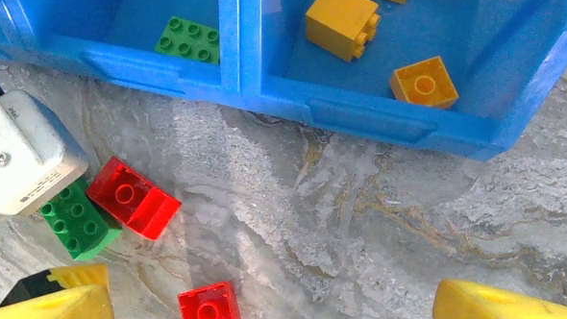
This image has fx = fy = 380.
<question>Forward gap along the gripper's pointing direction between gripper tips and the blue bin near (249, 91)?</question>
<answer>That'd be 14.8 cm.</answer>
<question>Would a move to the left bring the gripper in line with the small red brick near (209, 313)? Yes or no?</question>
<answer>yes</answer>
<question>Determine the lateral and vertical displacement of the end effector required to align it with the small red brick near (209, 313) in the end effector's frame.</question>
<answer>It's 3.7 cm left and 11.3 cm down.</answer>
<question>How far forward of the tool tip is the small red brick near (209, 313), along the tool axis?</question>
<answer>Roughly 9.9 cm.</answer>
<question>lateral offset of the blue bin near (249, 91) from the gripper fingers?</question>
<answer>Approximately 1.2 cm left.</answer>
